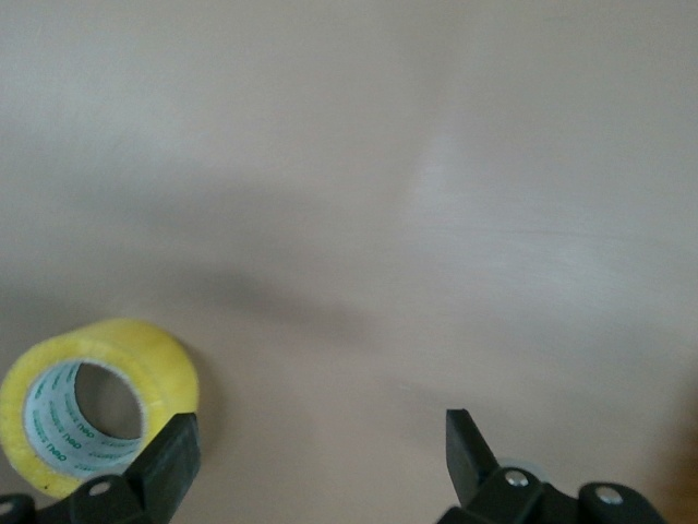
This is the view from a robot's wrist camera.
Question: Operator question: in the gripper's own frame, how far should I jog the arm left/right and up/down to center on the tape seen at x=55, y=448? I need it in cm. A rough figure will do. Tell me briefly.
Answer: You'd move 18cm left and 7cm down.

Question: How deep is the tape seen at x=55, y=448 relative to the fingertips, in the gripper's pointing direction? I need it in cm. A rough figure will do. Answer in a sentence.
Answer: Along where the gripper points, the separation between its tips and the tape seen at x=55, y=448 is 10cm.

